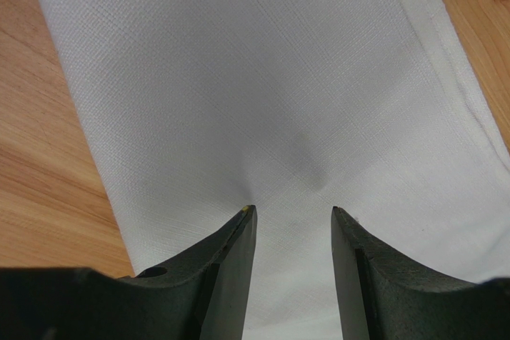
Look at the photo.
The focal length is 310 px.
1. What distance is the cloth at (296, 107) from the robot's fingertips?
The separation between the fingertips and the cloth at (296, 107) measures 50 mm.
